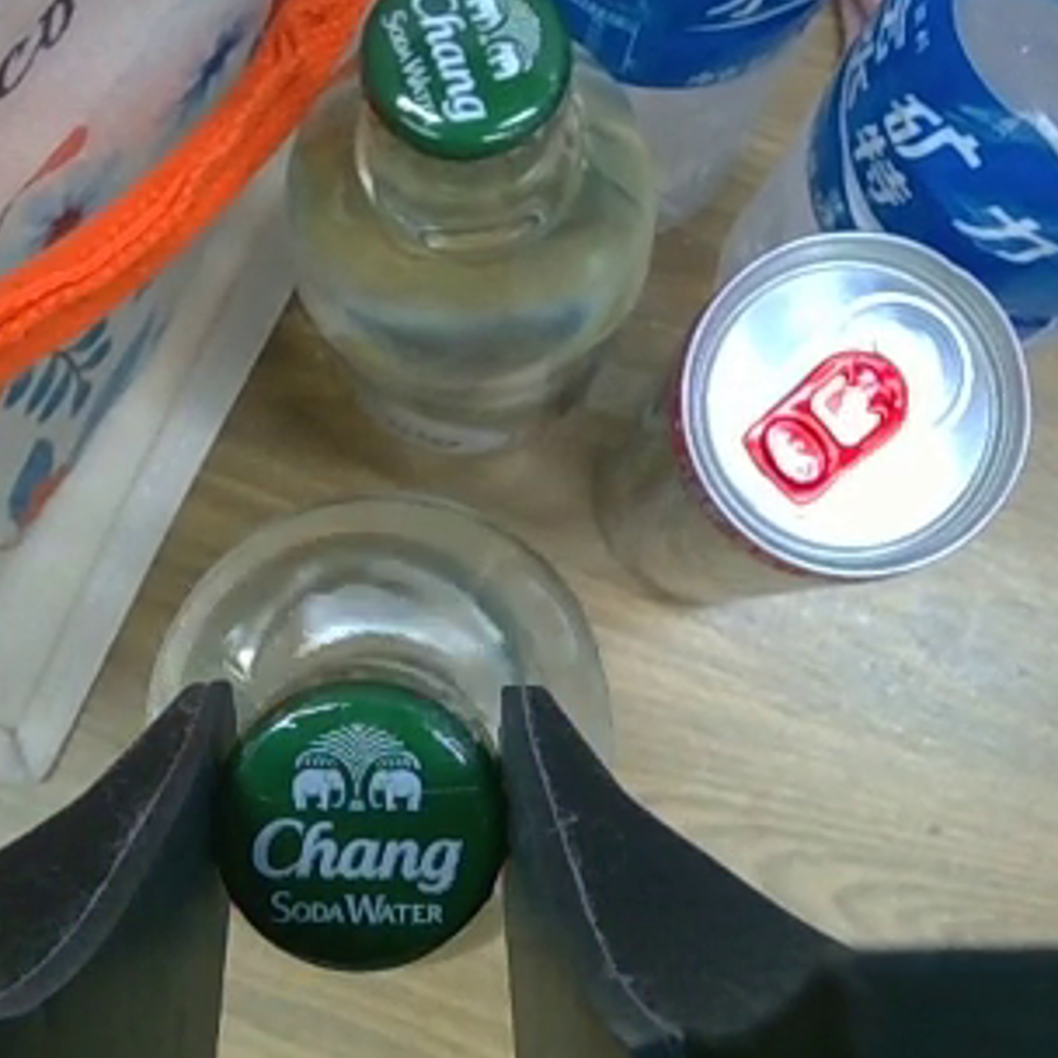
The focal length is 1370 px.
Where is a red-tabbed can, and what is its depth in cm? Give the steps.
Pixel: (837, 429)
Endpoints: (784, 247), (833, 574)
Apparent size = sqrt((833 - 784)^2 + (574 - 247)^2) = 331 px
Physical size ≈ 4.9 cm
Distance = focal length * physical size / apparent size = 1370 * 4.9 / 331 = 20.3 cm
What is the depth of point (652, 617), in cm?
33.0
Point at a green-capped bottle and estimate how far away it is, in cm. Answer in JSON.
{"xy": [471, 182], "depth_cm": 18.4}
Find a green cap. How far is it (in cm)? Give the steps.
Pixel: (363, 826)
Endpoints: (220, 826), (502, 826)
Apparent size = 502 - 220 = 282 px
Physical size ≈ 2.3 cm
Distance = focal length * physical size / apparent size = 1370 * 2.3 / 282 = 11.2 cm
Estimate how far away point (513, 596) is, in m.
0.165
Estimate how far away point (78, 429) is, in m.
0.286
